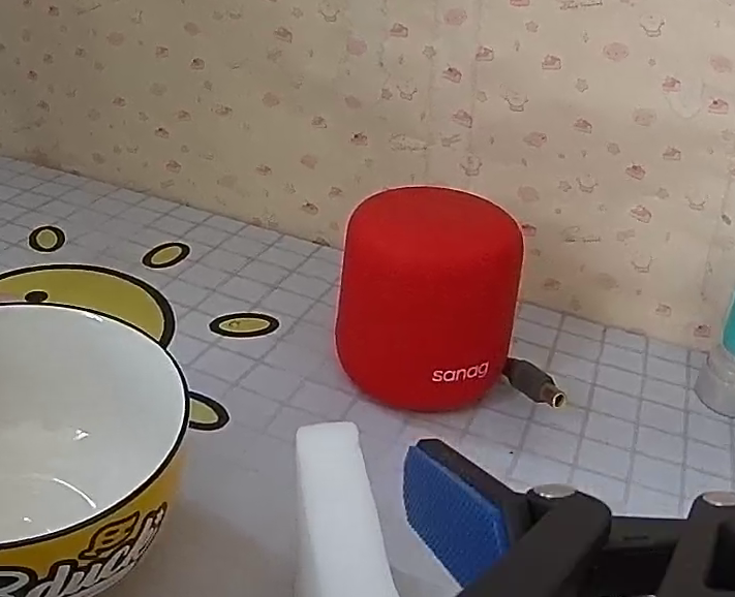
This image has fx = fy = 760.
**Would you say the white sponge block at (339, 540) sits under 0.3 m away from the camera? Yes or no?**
yes

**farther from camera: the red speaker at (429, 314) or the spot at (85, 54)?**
spot at (85, 54)

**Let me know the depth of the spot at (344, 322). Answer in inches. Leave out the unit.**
13.4

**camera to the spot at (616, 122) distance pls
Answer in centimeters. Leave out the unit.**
36.6

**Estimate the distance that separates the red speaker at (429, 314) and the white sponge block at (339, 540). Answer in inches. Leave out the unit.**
5.2

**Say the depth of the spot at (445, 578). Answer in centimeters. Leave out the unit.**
25.6

